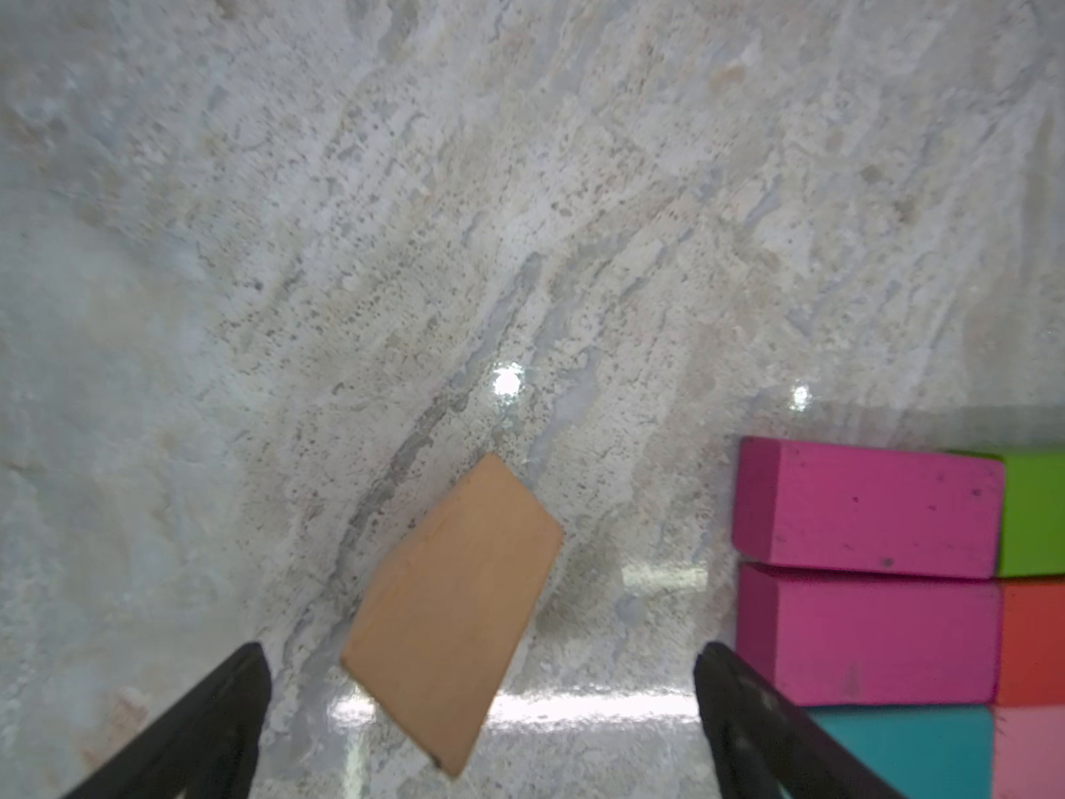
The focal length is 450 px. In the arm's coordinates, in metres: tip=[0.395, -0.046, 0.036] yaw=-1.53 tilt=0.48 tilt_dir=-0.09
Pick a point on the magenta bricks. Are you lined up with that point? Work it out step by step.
Magenta bricks: pixel (865, 509)
Going straight down, the gripper lands at: (479, 612)
Offset right in the picture: about 0.093 m
Offset up in the picture: about 0.026 m
Picture right, in the arm's axes = (cos(yaw), sin(yaw)) = (cos(-1.53), sin(-1.53)) = (0.041, -0.999)
Picture up, in the arm's axes = (-sin(yaw), cos(yaw)) = (0.999, 0.041)
Move = offset right * picture right + offset up * picture up = 0.093 * (0.041, -0.999) + 0.026 * (0.999, 0.041) = (0.030, -0.092) m
New position = tip + move = (0.395, -0.046) + (0.030, -0.092) = (0.425, -0.138) m
Length of the move = sqrt(0.030^2 + (-0.092)^2) = 0.097 m
Lined up (within 0.02 m)? 0.097 >= 0.02, so no
